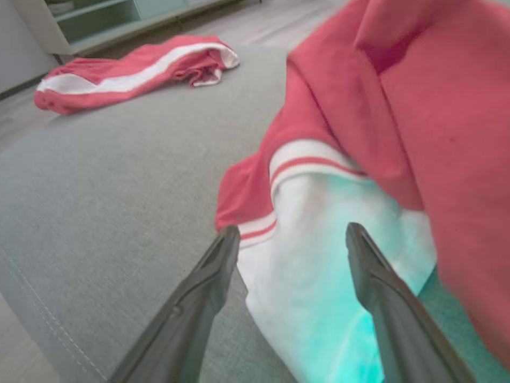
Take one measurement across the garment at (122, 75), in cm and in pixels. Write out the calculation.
Actual size ≈ 26.8 cm
Opposite edges: (35, 93), (234, 52)
Size in pixels = √((234 − 35)² + (93 − 52)²) = 203 px
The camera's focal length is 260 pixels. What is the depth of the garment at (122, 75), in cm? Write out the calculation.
Depth = focal length × actual size / size in pixels = 260 × 26.8 / 203 = 34.3 cm
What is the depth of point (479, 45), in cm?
9.3
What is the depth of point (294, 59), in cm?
14.2
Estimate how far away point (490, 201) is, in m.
0.092
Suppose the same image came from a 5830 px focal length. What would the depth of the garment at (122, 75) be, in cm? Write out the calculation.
Depth = focal length × actual size / size in pixels = 5830 × 26.8 / 203 = 769.7 cm
